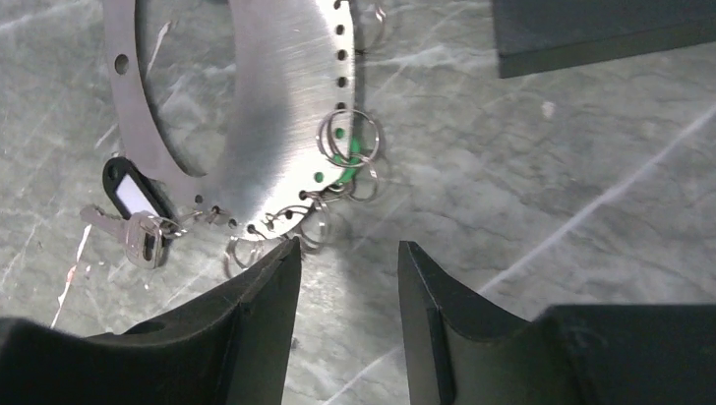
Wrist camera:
In the comparison between the spot at column 534, row 74 and the spot at column 241, row 75, the closer to the camera is the spot at column 534, row 74.
The z-distance from the camera to the spot at column 206, row 236 is 186 mm.
As far as I can tell, the spot at column 634, row 260 is 134 mm from the camera.
The camera sees the spot at column 696, row 287 at a depth of 129 mm.
